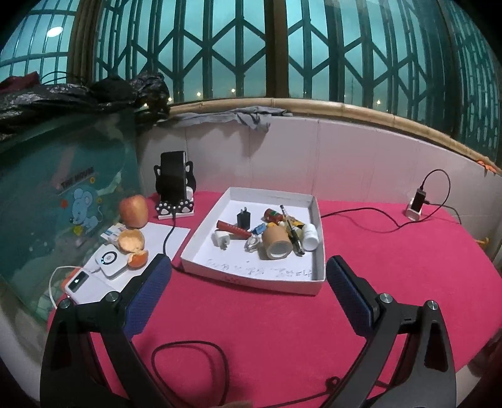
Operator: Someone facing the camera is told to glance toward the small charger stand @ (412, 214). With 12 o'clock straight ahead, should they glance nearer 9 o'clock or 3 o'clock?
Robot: 9 o'clock
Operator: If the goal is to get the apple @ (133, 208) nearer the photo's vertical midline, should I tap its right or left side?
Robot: left
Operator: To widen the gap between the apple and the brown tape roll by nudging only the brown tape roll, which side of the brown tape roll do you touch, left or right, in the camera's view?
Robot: left
